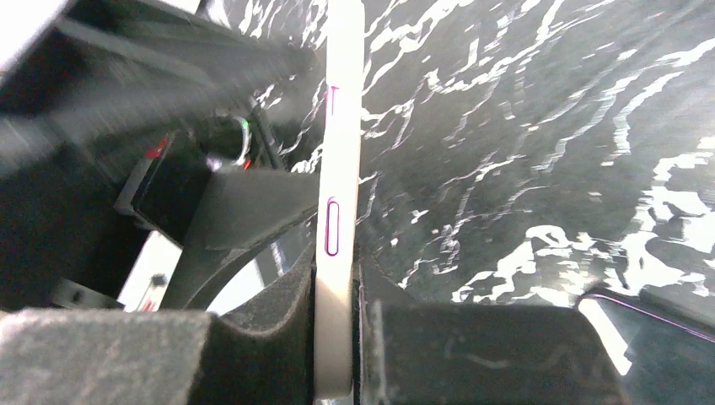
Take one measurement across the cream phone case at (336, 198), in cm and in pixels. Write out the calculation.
Physical span ~ 1.2 cm
Edges: (318, 198), (356, 200)
Span in pixels = sqrt((356 - 318)**2 + (200 - 198)**2) = 38 px
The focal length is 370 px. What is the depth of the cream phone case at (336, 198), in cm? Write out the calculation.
Depth = focal length * physical span / span in pixels = 370 * 1.2 / 38 = 11.7 cm
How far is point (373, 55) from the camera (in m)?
0.332
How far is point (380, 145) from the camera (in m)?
0.326
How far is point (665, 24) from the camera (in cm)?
18.5
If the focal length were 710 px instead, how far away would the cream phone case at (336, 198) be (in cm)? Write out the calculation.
Depth = focal length * physical span / span in pixels = 710 * 1.2 / 38 = 22.4 cm
